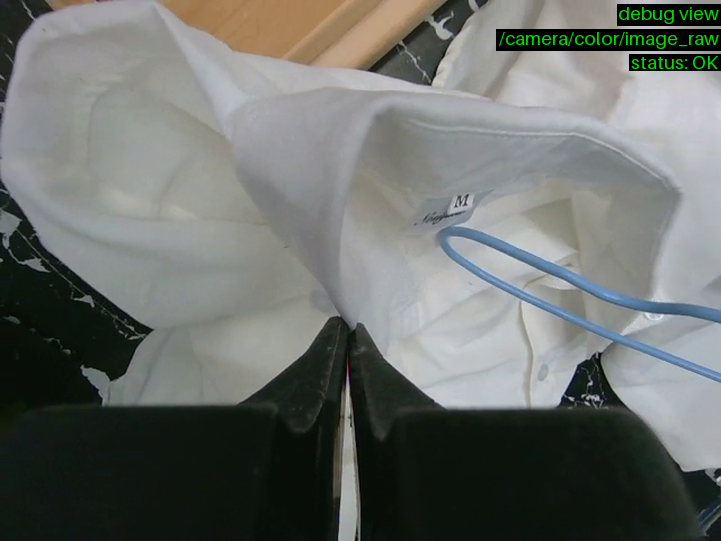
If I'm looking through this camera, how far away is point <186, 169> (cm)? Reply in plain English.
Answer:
From the viewpoint of this photo, point <186, 169> is 19 centimetres away.
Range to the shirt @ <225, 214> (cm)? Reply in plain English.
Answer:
The shirt @ <225, 214> is at a depth of 19 centimetres.
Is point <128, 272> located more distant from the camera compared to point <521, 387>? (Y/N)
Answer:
N.
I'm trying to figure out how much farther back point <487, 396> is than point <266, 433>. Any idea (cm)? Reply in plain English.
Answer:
Subtracting the depth of point <266, 433> from that of point <487, 396> gives 25 centimetres.
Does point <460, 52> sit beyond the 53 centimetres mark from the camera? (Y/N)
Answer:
N.
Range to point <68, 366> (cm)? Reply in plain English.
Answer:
The camera is separated from point <68, 366> by 27 centimetres.
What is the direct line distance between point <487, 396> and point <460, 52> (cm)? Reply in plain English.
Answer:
Straight-line distance, point <487, 396> to point <460, 52>: 21 centimetres.
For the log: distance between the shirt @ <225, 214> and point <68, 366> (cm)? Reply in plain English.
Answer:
The distance from the shirt @ <225, 214> to point <68, 366> is 16 centimetres.
